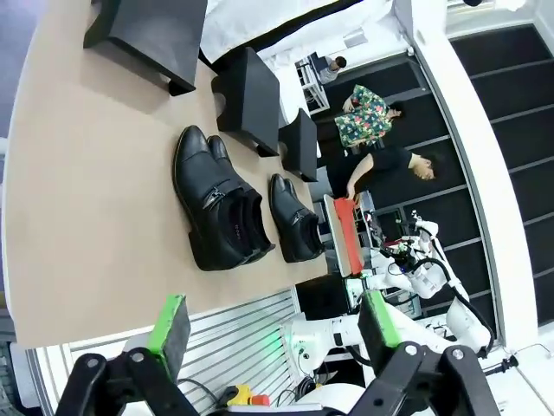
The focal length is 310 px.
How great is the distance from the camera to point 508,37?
12.157ft

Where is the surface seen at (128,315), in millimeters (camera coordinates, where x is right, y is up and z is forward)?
(-187, -130, 352)

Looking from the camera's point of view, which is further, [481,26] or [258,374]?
[481,26]

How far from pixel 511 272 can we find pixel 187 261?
16.083 ft

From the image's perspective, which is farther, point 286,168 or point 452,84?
point 452,84

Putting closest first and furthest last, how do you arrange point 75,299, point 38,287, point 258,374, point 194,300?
point 38,287 → point 75,299 → point 194,300 → point 258,374

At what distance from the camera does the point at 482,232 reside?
409.7 cm

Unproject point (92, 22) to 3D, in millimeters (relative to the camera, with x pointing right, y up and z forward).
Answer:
(-302, 312, 383)

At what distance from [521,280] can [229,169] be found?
16.142ft

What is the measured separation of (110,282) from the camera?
0.342 meters

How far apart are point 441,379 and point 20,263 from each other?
0.347 meters

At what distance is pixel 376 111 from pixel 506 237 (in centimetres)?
276.7

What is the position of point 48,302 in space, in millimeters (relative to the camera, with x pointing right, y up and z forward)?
(-236, -92, 256)

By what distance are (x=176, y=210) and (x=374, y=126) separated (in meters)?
3.285

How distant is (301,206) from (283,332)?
0.457 m

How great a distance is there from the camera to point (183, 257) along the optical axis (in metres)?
0.488

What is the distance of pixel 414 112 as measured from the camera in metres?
4.819

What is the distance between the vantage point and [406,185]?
189.55 inches

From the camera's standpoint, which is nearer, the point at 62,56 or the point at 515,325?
the point at 62,56

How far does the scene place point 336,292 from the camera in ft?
7.197

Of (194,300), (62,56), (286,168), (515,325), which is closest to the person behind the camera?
(62,56)

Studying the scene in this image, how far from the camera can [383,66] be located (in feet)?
16.832

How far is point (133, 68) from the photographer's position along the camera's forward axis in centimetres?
47.4
